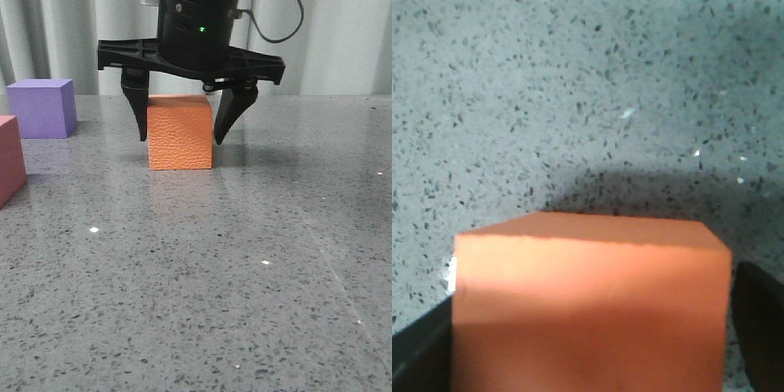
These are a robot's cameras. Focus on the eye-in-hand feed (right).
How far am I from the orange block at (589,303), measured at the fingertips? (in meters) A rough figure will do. 0.03 meters
